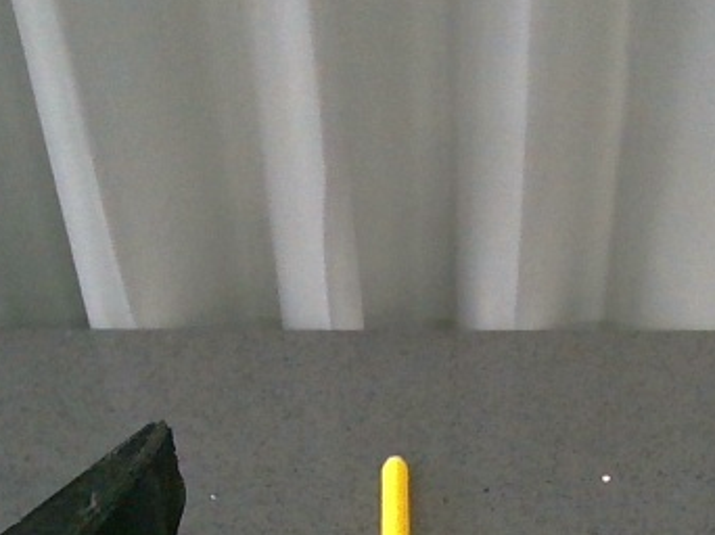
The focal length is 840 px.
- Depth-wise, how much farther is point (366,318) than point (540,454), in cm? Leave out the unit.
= 17.7
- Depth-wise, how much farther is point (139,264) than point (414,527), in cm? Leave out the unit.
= 18.5
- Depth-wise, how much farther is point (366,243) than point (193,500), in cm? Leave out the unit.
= 15.0
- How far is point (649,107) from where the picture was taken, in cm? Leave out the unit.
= 58.8
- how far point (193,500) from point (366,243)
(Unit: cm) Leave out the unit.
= 24.2
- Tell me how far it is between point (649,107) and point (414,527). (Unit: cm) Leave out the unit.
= 33.9
